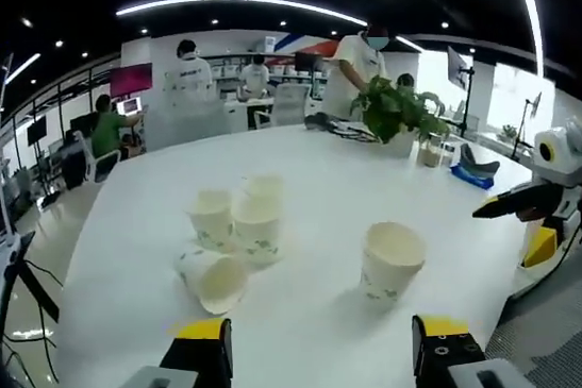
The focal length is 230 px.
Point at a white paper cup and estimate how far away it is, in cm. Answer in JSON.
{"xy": [256, 213], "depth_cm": 28.6}
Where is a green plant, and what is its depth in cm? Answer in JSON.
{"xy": [392, 110], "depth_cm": 68.3}
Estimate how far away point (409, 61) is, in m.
4.402
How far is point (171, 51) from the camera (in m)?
2.898
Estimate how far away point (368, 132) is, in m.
1.156
